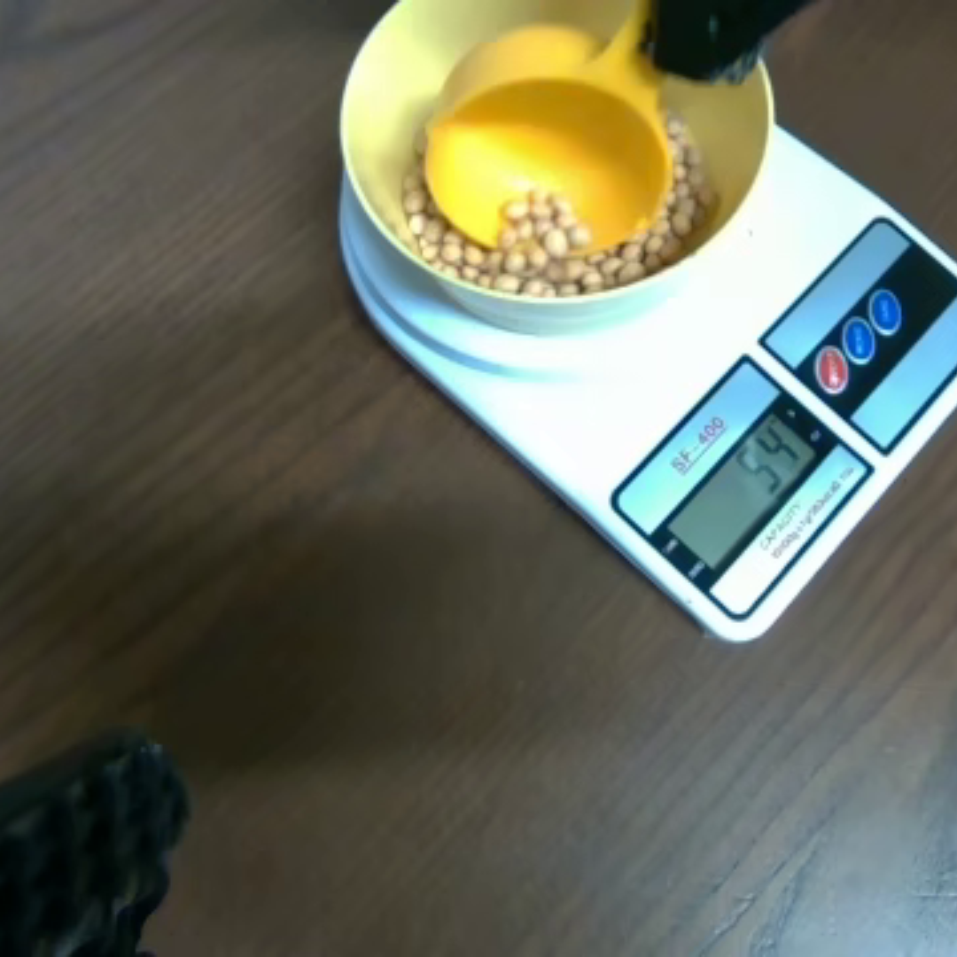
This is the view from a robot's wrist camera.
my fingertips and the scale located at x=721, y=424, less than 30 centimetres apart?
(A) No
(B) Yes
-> B
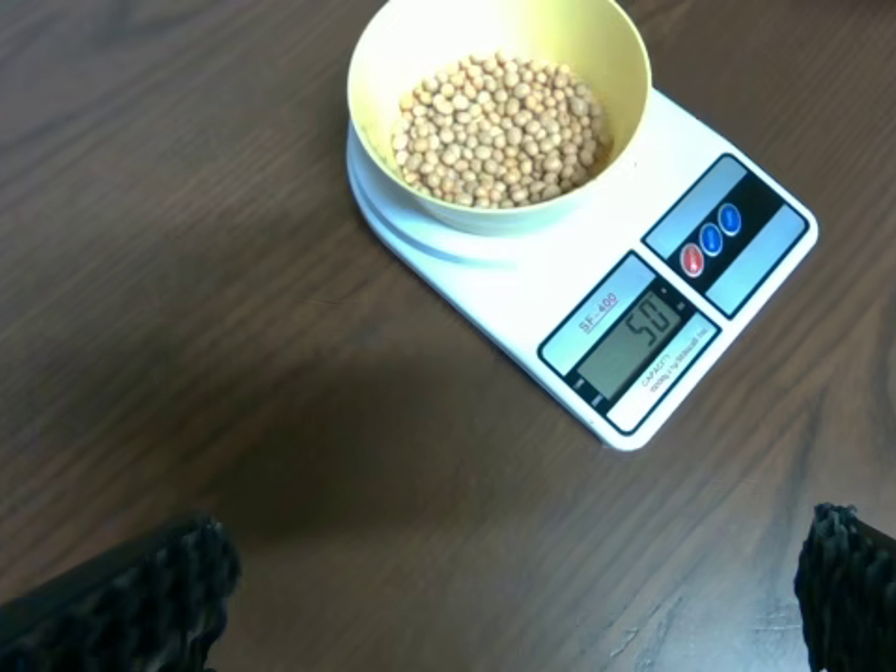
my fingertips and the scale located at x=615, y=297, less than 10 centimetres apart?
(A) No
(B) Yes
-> A
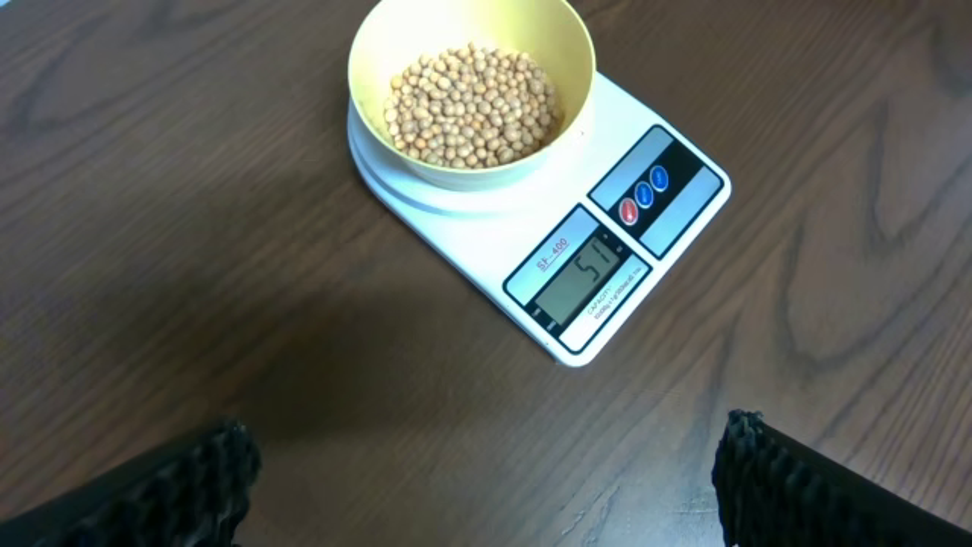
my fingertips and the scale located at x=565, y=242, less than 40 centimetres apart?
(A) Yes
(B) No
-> A
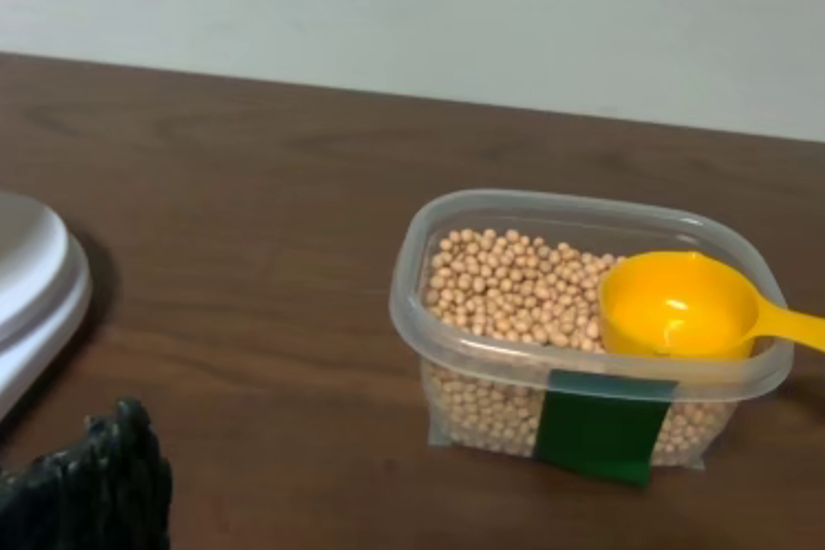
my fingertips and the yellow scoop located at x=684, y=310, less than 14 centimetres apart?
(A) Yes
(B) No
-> B
